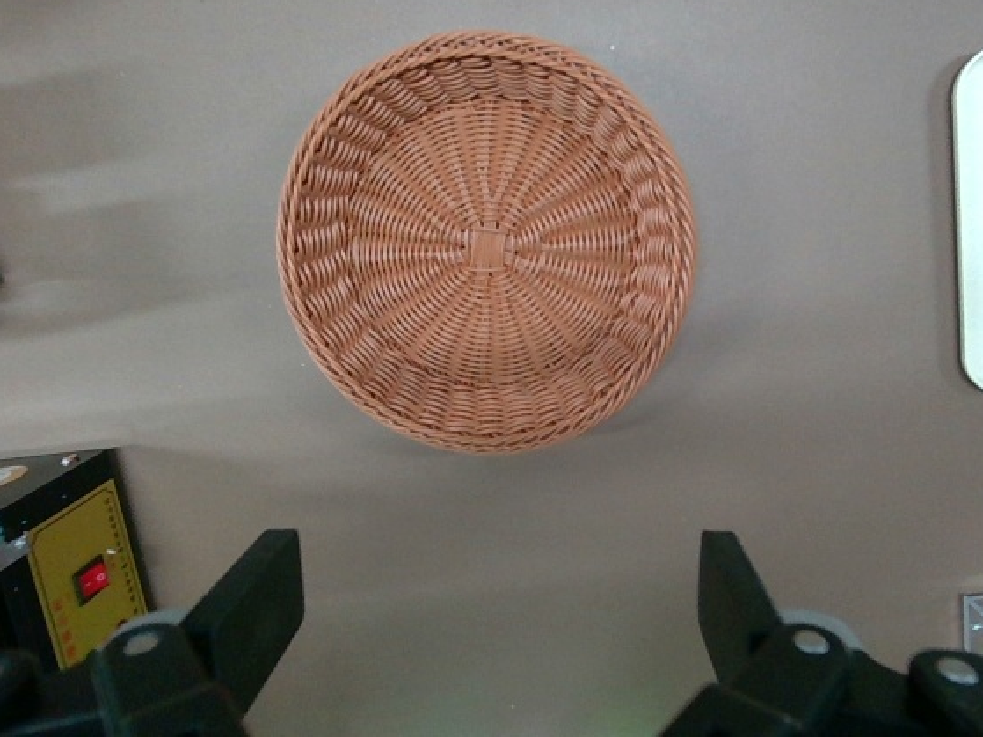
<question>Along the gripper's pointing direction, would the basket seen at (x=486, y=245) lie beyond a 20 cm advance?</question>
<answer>yes</answer>
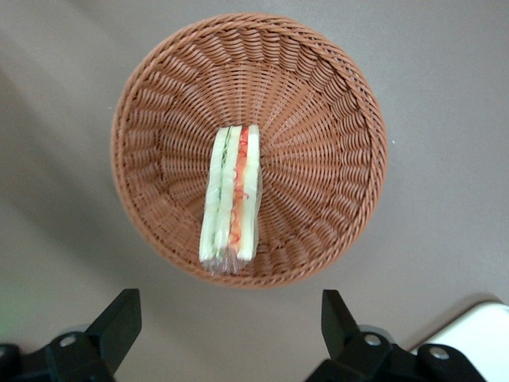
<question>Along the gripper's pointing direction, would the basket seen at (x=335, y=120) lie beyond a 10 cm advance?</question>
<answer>yes</answer>
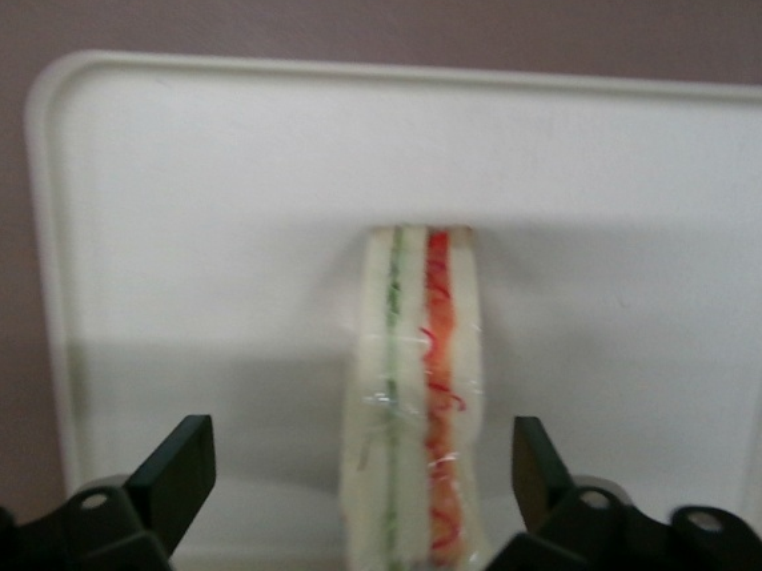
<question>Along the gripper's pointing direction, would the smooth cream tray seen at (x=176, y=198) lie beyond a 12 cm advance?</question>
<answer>no</answer>
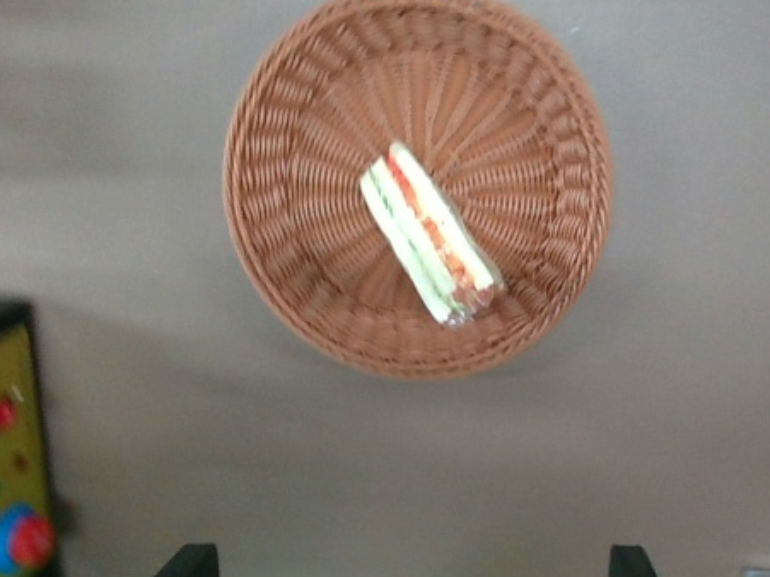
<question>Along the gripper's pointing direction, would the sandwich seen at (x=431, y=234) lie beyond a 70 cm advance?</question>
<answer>no</answer>
